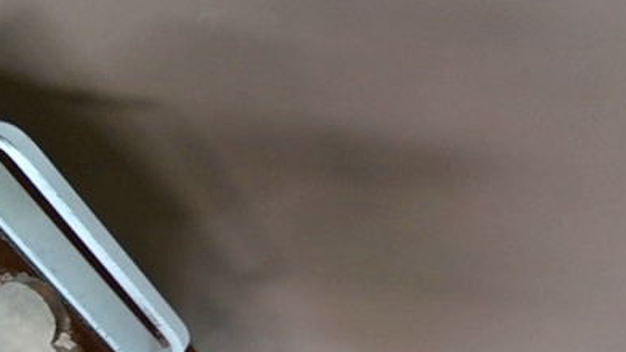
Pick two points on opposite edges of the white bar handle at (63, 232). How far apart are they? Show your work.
Physical span: about 4.1 cm
Opposite edges: (32, 262), (88, 209)
Span in the image = sqrt((88 - 32)^2 + (262 - 209)^2) = 77 px
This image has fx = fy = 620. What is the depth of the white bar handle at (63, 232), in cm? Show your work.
Depth = focal length * physical span / span in the image = 620 * 4.1 / 77 = 33.0 cm
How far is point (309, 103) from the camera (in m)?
0.444
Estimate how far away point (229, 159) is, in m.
0.477
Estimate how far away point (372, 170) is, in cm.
47.1
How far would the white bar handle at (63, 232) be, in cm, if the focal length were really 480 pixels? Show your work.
Depth = focal length * physical span / span in the image = 480 * 4.1 / 77 = 25.6 cm
